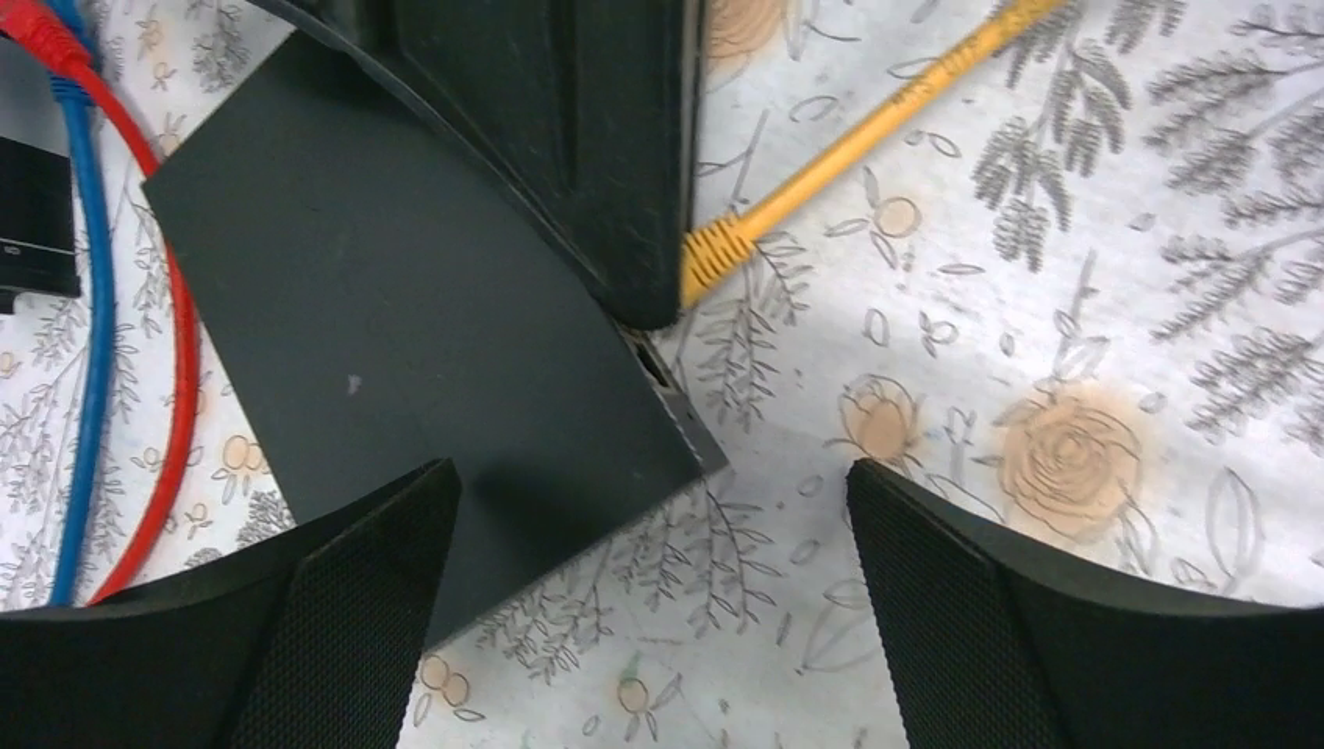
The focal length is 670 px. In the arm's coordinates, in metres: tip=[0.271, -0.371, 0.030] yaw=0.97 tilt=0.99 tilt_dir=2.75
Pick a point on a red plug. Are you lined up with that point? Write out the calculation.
Red plug: pixel (66, 58)
Going straight down, the gripper lands at: (655, 466)
Error right in the image ≈ -0.203 m
Error up in the image ≈ 0.129 m
Image right, in the arm's axes = (cos(yaw), sin(yaw)) = (cos(0.97), sin(0.97)) = (0.565, 0.825)
Image up, in the arm's axes = (-sin(yaw), cos(yaw)) = (-0.825, 0.565)
Move = error right × image right + error up × image up = -0.203 × (0.565, 0.825) + 0.129 × (-0.825, 0.565) = (-0.221, -0.095) m
Goal = tip + move = (0.271, -0.371) + (-0.221, -0.095) = (0.050, -0.466) m
Distance to move = √((-0.221)² + (-0.095)²) = 0.241 m
Lined up (within 0.02 m)? 0.241 ≥ 0.02, so no
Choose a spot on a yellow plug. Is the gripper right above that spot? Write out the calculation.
Yellow plug: pixel (718, 245)
Going straight down, the gripper lands at: (655, 466)
Error right in the image ≈ 0.012 m
Error up in the image ≈ 0.051 m
Image right, in the arm's axes = (cos(yaw), sin(yaw)) = (cos(0.97), sin(0.97)) = (0.565, 0.825)
Image up, in the arm's axes = (-sin(yaw), cos(yaw)) = (-0.825, 0.565)
Move = error right × image right + error up × image up = 0.012 × (0.565, 0.825) + 0.051 × (-0.825, 0.565) = (-0.035, 0.039) m
Goal = tip + move = (0.271, -0.371) + (-0.035, 0.039) = (0.236, -0.332) m
Distance to move = √((-0.035)² + 0.039²) = 0.052 m
Lined up (within 0.02 m)? 0.052 ≥ 0.02, so no
